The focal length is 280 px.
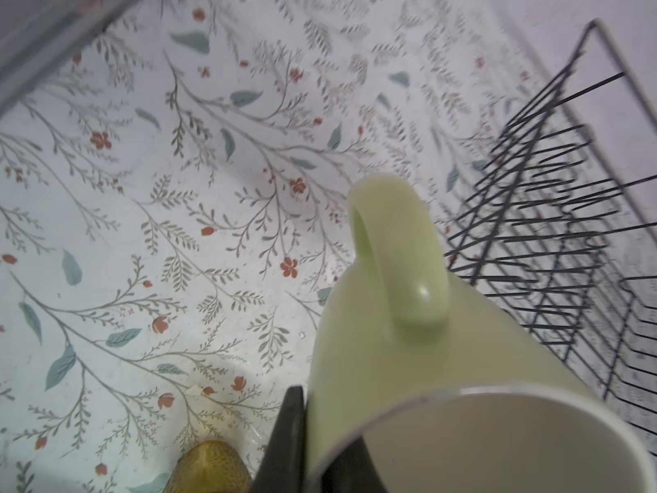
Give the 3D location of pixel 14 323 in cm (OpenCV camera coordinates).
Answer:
(-21.9, 5.1, 18.3)

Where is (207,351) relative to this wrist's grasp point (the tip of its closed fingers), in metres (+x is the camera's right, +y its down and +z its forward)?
(-0.098, 0.033, 0.137)

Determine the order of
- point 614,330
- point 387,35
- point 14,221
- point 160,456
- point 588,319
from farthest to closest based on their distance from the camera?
point 614,330
point 588,319
point 387,35
point 160,456
point 14,221

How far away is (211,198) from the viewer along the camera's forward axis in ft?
0.78

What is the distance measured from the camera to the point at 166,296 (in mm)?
221

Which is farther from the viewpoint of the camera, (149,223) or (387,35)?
(387,35)

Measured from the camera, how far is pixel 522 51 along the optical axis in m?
0.42

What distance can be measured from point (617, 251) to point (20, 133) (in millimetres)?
786

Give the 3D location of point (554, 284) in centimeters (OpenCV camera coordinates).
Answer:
(33.2, 5.2, 42.0)

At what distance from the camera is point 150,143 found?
8.76 inches

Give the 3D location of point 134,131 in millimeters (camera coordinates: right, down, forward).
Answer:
(-159, -88, 218)

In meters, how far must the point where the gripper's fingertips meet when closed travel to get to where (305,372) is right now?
0.18

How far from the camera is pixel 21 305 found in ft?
0.61

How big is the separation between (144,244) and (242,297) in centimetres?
8.8

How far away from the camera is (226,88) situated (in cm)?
24.9

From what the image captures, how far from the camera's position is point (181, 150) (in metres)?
0.23

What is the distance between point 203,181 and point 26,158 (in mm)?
120

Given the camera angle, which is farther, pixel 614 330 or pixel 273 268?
pixel 614 330

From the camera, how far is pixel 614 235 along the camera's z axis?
0.49 metres

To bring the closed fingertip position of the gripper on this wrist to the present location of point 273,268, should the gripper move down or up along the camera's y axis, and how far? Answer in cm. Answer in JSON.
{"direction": "up", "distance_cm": 3.1}

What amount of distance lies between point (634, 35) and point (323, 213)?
19.31 inches

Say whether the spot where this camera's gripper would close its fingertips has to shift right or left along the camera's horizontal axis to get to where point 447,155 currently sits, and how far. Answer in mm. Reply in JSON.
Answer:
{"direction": "right", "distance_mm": 153}

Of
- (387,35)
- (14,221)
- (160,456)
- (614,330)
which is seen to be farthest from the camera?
(614,330)

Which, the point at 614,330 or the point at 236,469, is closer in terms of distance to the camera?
the point at 236,469

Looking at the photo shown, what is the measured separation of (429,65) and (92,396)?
18.20 inches

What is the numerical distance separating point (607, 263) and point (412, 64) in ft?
1.50

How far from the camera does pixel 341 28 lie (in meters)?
0.30
